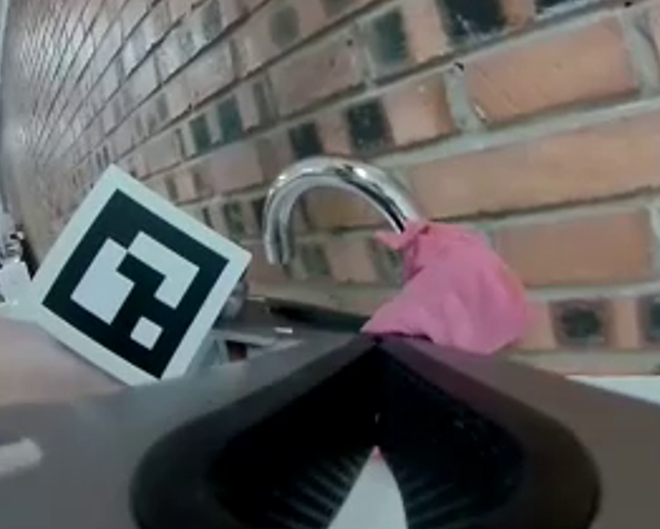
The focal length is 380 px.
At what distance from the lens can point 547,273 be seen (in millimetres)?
256

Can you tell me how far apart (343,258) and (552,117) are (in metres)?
0.242

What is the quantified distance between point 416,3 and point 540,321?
0.862 feet

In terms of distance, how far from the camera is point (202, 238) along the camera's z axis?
0.465 ft

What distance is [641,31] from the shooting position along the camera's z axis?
147 millimetres

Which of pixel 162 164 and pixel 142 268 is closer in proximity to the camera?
pixel 142 268

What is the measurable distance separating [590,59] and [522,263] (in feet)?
0.502

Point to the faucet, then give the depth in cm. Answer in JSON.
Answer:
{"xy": [331, 170], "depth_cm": 23.8}

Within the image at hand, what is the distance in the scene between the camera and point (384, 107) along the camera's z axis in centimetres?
28.7

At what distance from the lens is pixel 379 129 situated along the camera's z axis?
299 mm

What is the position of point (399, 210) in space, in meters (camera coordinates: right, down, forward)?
(0.042, -0.032, 0.225)

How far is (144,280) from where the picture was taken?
0.136 metres

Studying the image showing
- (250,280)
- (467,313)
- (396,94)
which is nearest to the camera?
(467,313)

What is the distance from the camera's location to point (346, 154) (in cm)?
33.3

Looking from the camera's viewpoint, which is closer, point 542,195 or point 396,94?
point 542,195

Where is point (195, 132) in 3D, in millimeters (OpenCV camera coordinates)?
(-190, -174, 494)

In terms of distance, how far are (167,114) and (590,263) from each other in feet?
1.875

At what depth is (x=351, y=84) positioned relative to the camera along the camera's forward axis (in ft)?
0.975
